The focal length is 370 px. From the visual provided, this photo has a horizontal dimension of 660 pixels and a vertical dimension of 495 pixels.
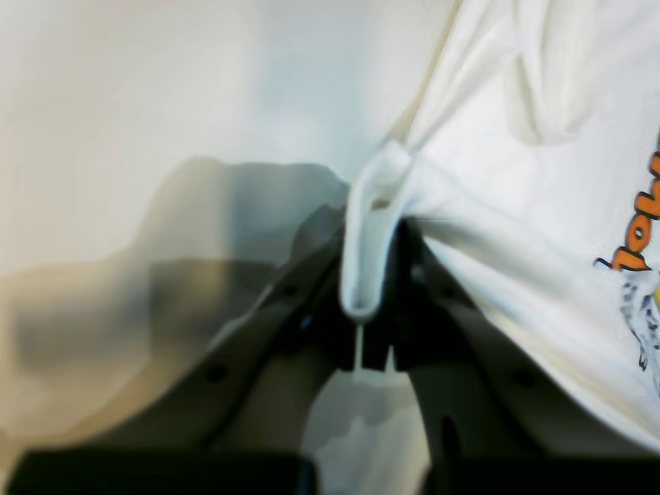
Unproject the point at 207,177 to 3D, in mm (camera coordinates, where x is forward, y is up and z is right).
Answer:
(118, 21, -36)

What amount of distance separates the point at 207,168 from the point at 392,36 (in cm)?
8.0

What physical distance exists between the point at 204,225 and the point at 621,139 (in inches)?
8.21

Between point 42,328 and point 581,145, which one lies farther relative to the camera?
point 581,145

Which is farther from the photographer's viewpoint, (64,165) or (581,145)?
(581,145)

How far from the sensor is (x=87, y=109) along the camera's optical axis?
0.104 metres

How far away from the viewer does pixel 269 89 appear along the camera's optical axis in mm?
120

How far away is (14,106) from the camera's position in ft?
0.324

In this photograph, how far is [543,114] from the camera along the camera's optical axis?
15.5cm

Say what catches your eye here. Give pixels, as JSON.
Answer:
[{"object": "t-shirt", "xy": [550, 206]}]

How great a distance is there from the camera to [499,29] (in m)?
0.138

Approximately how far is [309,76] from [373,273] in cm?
7.0

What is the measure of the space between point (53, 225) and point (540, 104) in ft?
0.587

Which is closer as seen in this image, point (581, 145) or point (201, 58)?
point (201, 58)

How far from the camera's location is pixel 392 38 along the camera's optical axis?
0.133m

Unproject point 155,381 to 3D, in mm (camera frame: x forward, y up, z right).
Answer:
(123, -42, -53)

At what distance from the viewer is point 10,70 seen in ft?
0.319

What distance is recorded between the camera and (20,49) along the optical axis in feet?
0.319
